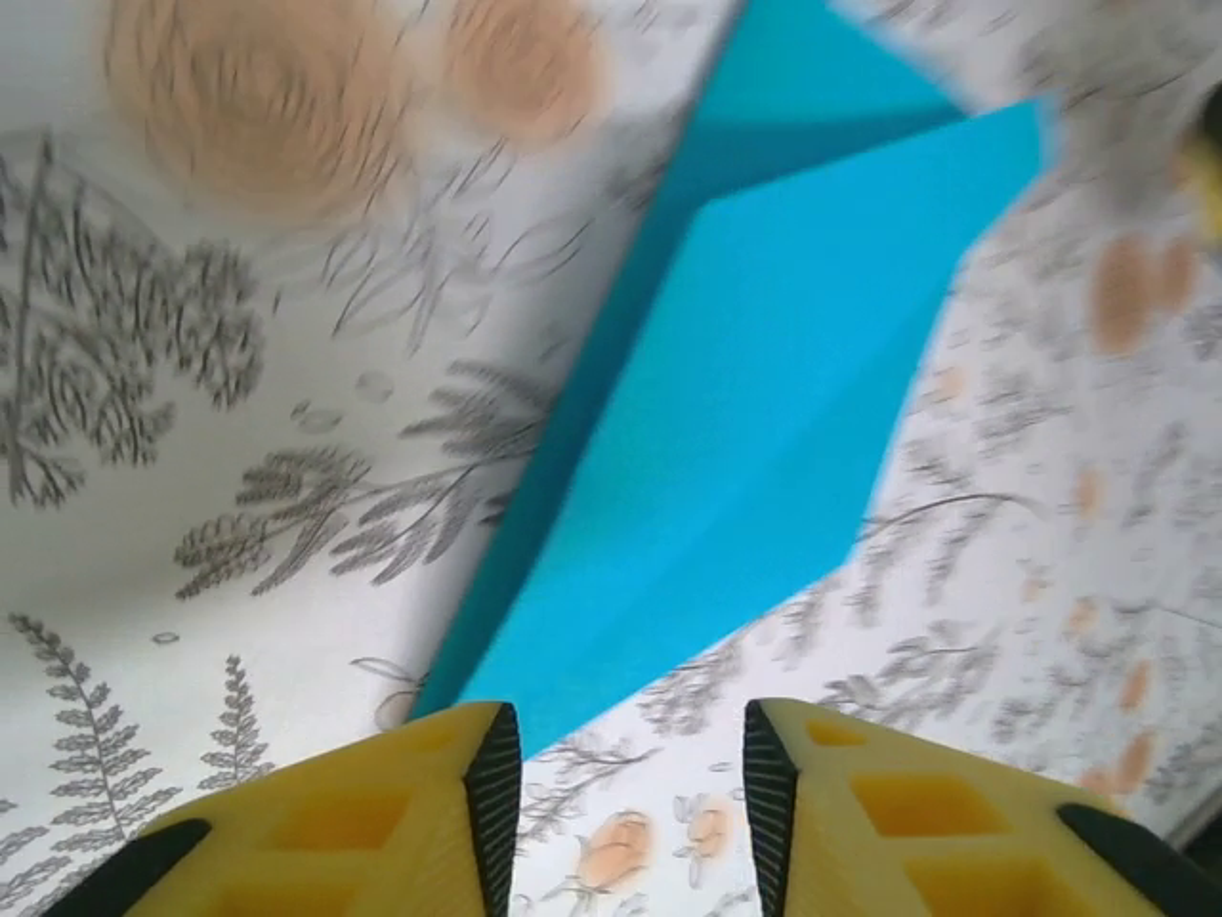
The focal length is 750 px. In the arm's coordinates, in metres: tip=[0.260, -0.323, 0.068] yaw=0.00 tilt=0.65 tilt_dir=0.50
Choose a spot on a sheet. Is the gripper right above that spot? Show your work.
Sheet: at (273, 421)
Where the gripper would land: (471, 612)
Offset right in the picture: about -0.031 m
Offset up in the picture: about 0.038 m
Picture right, in the arm's axes = (cos(yaw), sin(yaw)) = (cos(0.00), sin(0.00)) = (1.000, 0.000)
Picture up, in the arm's axes = (-sin(yaw), cos(yaw)) = (0.000, 1.000)
Move = offset right * picture right + offset up * picture up = -0.031 * (1.000, 0.000) + 0.038 * (0.000, 1.000) = (-0.031, 0.038) m
New position = tip + move = (0.260, -0.323) + (-0.031, 0.038) = (0.229, -0.285) m
Length of the move = sqrt((-0.031)^2 + 0.038^2) = 0.049 m
Lined up (within 0.02 m)? 0.049 >= 0.02, so no
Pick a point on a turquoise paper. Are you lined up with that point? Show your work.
Turquoise paper: at (697, 482)
Where the gripper would land: (471, 612)
Offset right in the picture: about 0.046 m
Offset up in the picture: about 0.020 m
Picture right, in the arm's axes = (cos(yaw), sin(yaw)) = (cos(0.00), sin(0.00)) = (1.000, 0.000)
Picture up, in the arm's axes = (-sin(yaw), cos(yaw)) = (0.000, 1.000)
Move = offset right * picture right + offset up * picture up = 0.046 * (1.000, 0.000) + 0.020 * (0.000, 1.000) = (0.046, 0.020) m
New position = tip + move = (0.260, -0.323) + (0.046, 0.020) = (0.306, -0.303) m
Length of the move = sqrt(0.046^2 + 0.020^2) = 0.050 m
Lined up (within 0.02 m)? 0.050 >= 0.02, so no
